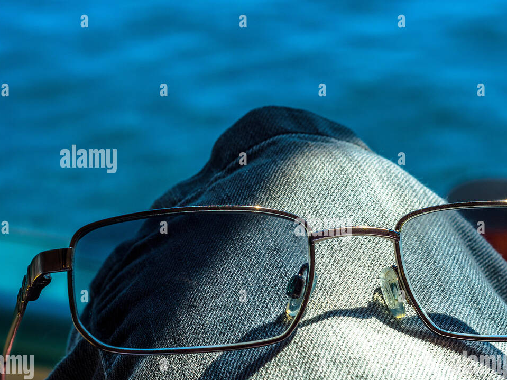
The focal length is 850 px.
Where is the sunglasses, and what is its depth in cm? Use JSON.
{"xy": [275, 277], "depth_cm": 18.8}
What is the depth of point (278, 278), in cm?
18.8
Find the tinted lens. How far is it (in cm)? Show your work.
Position in the image: (191, 279)
Edge pixels: (73, 289), (306, 269)
Size in pixels = √((306 - 73)² + (289 - 269)²) = 234 px
True size ≈ 5.3 cm
Distance = focal length × true size / size in pixels = 850 × 5.3 / 234 = 19.3 cm
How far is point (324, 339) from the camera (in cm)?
17.7
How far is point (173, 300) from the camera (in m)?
0.186
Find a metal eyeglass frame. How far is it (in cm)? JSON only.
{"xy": [63, 262], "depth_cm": 19.1}
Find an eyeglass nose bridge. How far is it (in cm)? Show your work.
Position in the image: (355, 232)
Edge pixels: (311, 233), (398, 232)
Size in pixels = √((398 - 311)² + (233 - 232)²) = 87 px
True size ≈ 2.0 cm
Distance = focal length × true size / size in pixels = 850 × 2.0 / 87 = 19.5 cm
